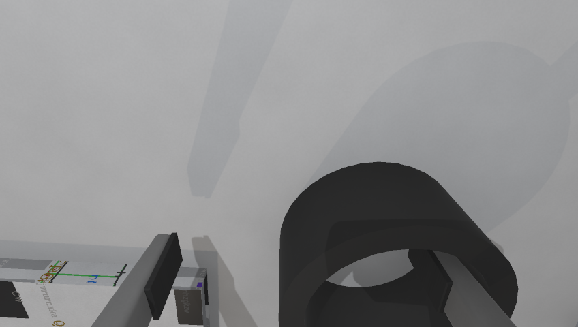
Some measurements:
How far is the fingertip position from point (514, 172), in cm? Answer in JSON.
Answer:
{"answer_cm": 11.4}
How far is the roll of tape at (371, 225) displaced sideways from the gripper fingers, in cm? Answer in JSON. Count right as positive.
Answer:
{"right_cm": 2.5}
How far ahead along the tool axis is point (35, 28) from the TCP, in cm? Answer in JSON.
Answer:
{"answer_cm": 2.0}
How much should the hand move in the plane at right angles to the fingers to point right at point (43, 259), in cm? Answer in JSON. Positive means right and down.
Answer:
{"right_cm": -14.2, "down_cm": 2.8}
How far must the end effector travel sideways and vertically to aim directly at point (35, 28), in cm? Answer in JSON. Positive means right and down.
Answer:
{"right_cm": -10.1, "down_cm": -9.2}
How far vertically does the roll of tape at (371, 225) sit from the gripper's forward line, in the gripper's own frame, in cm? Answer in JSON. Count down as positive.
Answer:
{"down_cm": -3.0}
